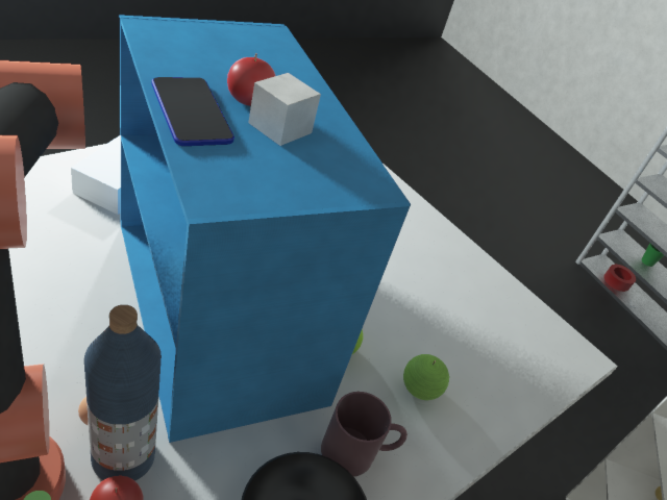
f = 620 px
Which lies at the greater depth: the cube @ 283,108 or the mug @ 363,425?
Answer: The mug.
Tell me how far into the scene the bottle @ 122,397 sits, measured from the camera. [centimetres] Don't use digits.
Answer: Seventy-two centimetres.
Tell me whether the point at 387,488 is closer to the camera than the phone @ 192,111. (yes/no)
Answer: No.
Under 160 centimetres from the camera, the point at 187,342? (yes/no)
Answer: Yes.
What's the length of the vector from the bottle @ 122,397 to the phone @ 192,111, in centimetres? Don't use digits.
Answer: Thirty-six centimetres.
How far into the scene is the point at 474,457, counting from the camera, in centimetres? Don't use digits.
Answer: One hundred two centimetres.
